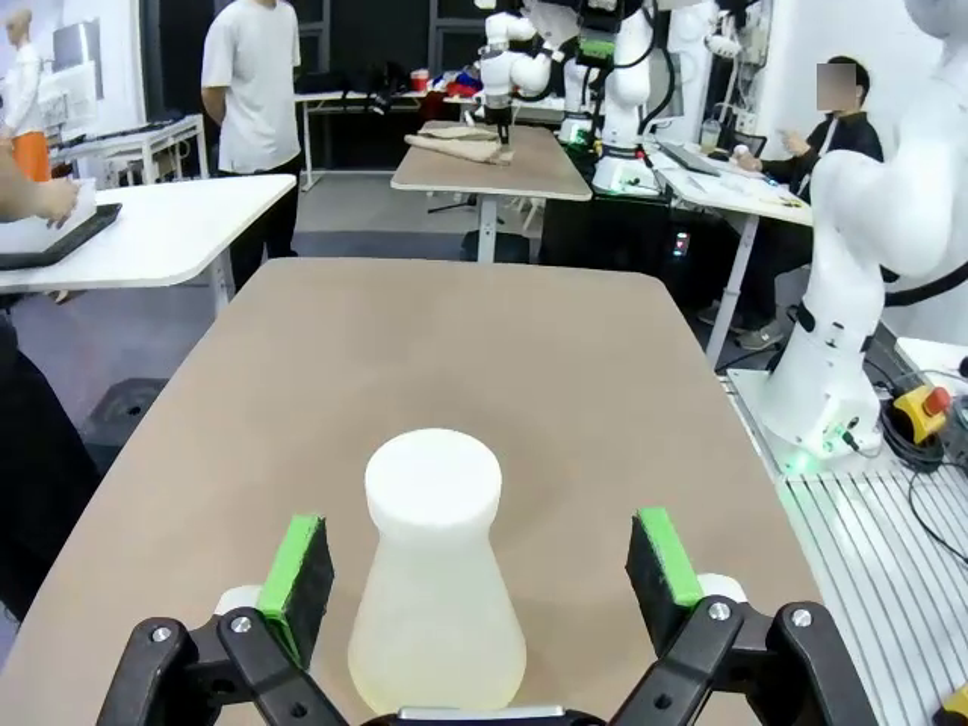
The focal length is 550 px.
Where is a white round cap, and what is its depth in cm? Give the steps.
Pixel: (431, 477)
Opposite edges: (366, 485), (501, 478)
Size in the image = sqrt((501 - 366)**2 + (485 - 478)**2) = 135 px
Actual size ~ 4.9 cm
Distance from the camera = focal length * actual size / size in the image = 550 * 4.9 / 135 = 20.0 cm
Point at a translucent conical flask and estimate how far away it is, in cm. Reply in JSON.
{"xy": [434, 642], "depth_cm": 20.8}
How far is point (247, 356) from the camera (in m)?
0.563
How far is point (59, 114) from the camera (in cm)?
243.8
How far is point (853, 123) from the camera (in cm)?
168.1
